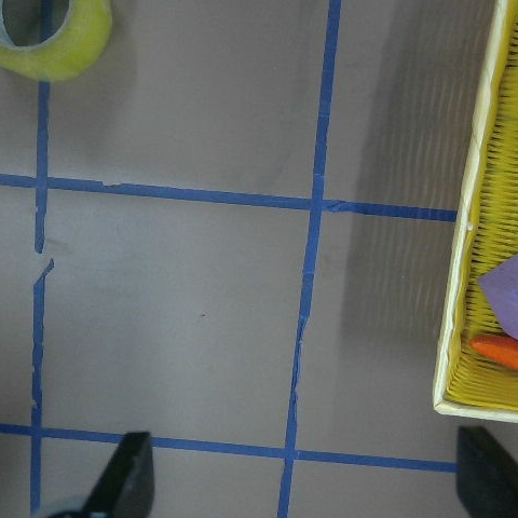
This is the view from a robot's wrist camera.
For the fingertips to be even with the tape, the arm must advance 9.6 inches.
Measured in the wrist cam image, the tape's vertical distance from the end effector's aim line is 7.6 inches up.
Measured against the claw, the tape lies left.
